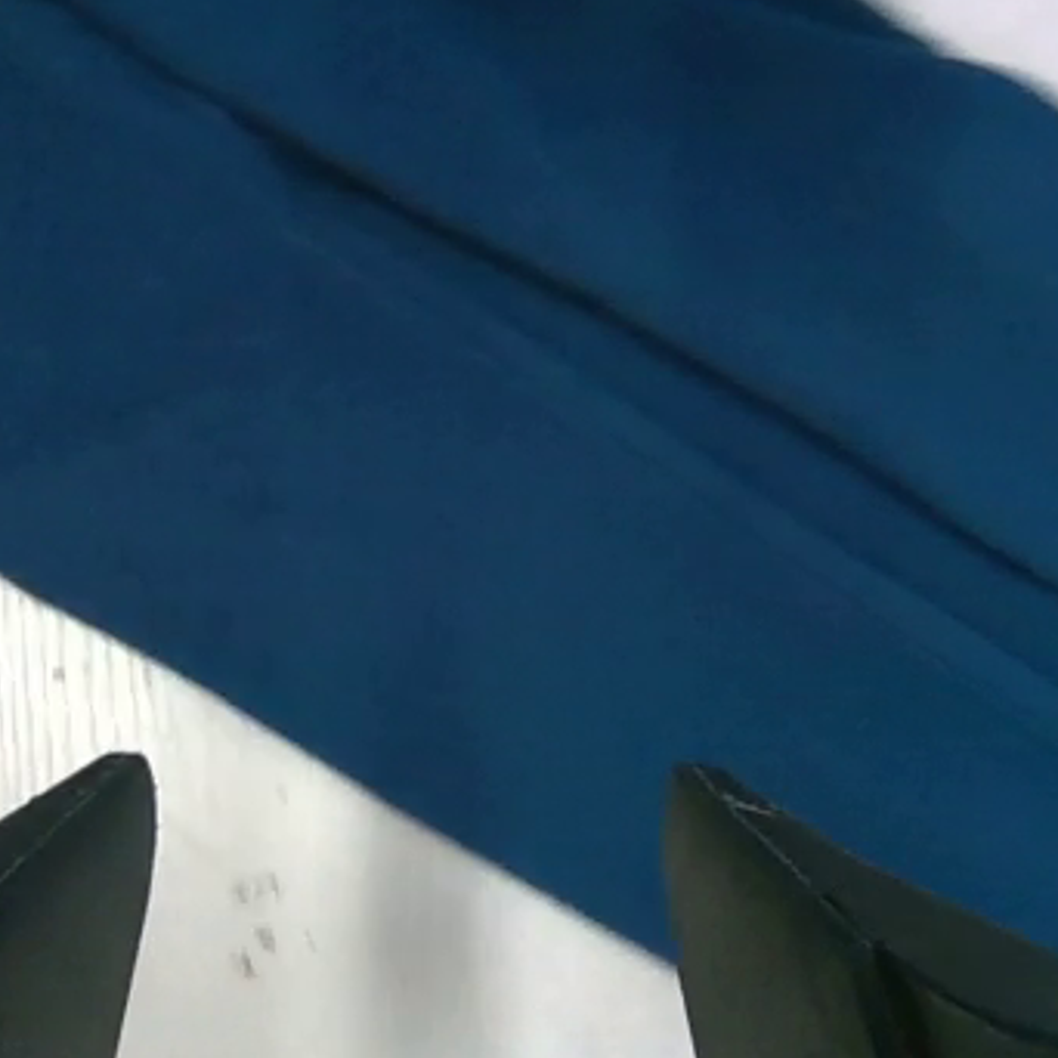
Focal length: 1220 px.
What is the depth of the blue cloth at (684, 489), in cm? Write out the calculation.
True size ≈ 20.4 cm
Edge pixels: (474, 847), (939, 58)
Apparent size = √((939 − 474)² + (847 − 58)²) = 916 px
Distance = focal length × true size / apparent size = 1220 × 20.4 / 916 = 27.2 cm
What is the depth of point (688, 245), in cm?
26.9
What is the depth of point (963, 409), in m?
0.267
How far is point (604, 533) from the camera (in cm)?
26.9
